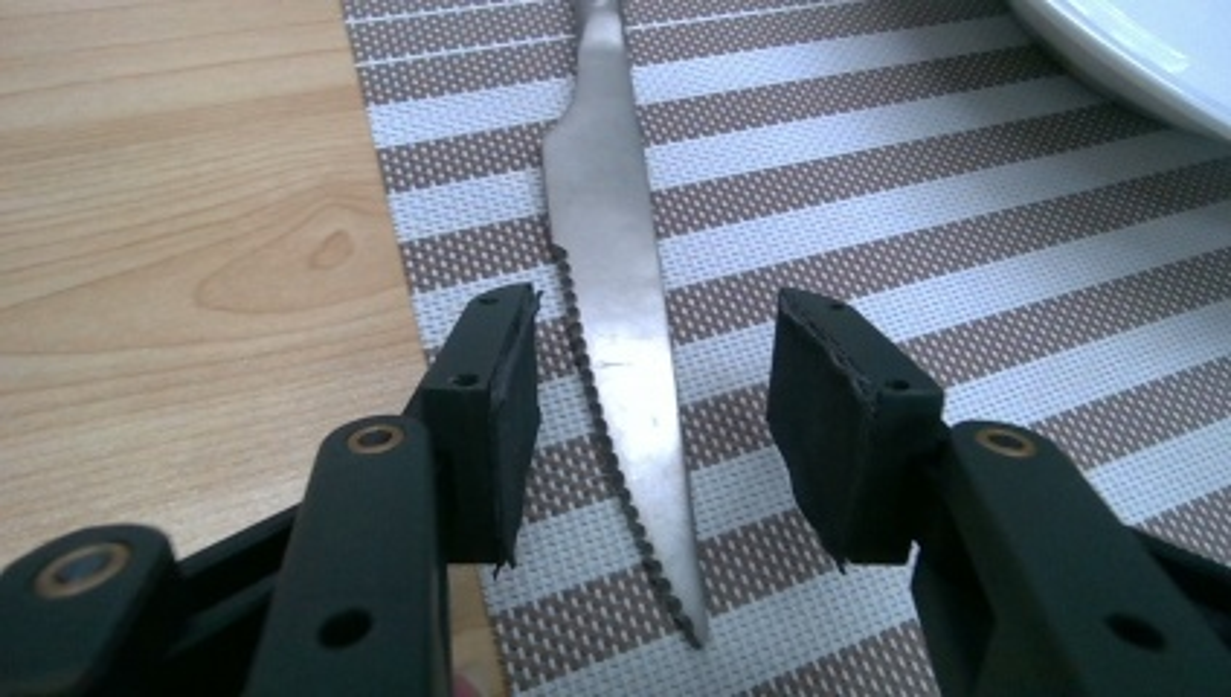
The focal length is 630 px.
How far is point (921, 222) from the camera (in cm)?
13.7
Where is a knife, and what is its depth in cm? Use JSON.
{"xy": [619, 306], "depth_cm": 11.8}
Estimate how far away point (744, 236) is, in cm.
12.9
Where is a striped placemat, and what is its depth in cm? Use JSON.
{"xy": [933, 262], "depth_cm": 13.3}
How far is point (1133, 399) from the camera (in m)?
0.13
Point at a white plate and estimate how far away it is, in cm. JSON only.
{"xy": [1148, 59], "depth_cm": 11.1}
